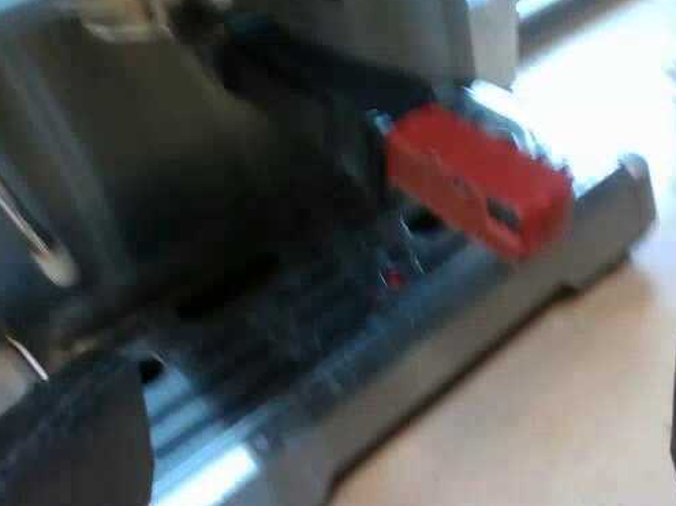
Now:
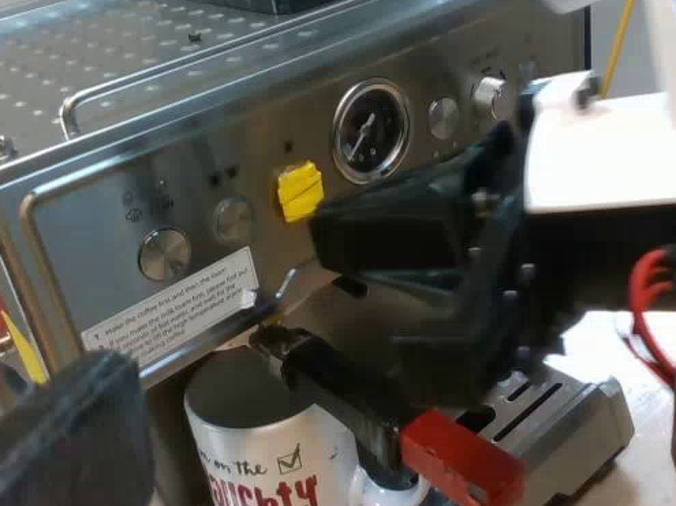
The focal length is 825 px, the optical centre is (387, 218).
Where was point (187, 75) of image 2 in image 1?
out of view
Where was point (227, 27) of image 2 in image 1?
out of view
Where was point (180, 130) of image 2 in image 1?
out of view
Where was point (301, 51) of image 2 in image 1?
out of view
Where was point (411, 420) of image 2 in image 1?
[404, 116]
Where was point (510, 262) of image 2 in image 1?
out of view
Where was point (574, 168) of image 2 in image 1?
out of view
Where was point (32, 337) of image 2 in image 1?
out of view
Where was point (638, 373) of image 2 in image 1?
[661, 161]
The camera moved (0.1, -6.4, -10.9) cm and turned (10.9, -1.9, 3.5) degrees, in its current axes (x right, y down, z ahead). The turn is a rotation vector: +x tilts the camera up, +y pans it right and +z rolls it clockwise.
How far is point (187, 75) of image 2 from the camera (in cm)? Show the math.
In image 1: out of view, so can't triangulate
Estimated depth ≈ 30.8 cm
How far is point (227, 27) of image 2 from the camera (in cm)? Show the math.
In image 1: out of view, so can't triangulate
Estimated depth ≈ 37.4 cm
